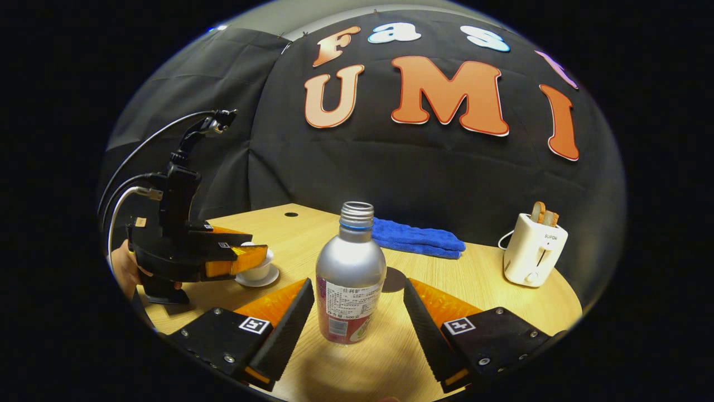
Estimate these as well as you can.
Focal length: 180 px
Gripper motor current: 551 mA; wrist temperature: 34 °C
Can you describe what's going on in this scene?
A silver bottle stands on a light wooden table between two black and orange gripper fingers. Behind it are a folded blue cloth, a white toaster, a white cup on a saucer and another gripper device on the left. Black fabric hangs at the back with colourful letters on it.

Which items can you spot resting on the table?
A bottle, a blue cloth, a toaster, and a cup and saucer.

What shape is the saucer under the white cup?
The saucer is round.

Looking at this photo, what's the depth of the spot at (x=282, y=231)? Round it. Reply in plain English.
That's 48 cm.

So how far away from us is the spot at (x=327, y=296) in this picture? Round it. Reply in plain English.
It's about 13 cm away.

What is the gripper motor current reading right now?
551 mA

does the camera sit more than 20 cm from the spot at (x=461, y=197)
Answer yes or no.
Yes

Verify: the upright bottle at pixel (x=350, y=279) has smaller depth from the camera than the teacup at pixel (x=257, y=270). Answer yes or no.
Yes

